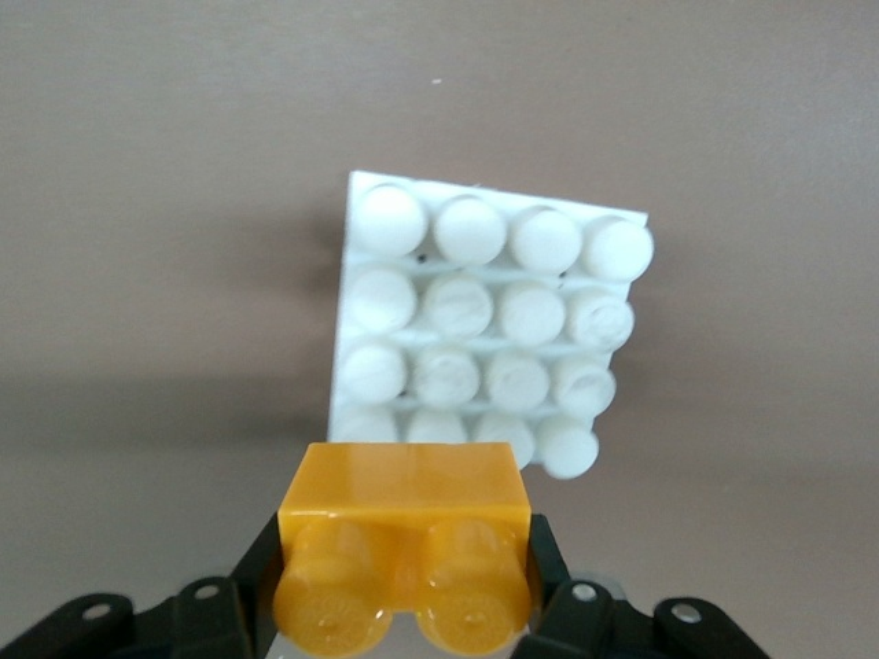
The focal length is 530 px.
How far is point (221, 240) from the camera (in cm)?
21.6
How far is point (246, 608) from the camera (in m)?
0.118
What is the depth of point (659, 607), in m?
0.107
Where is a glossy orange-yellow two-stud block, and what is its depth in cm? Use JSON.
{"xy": [394, 527], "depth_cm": 12.6}
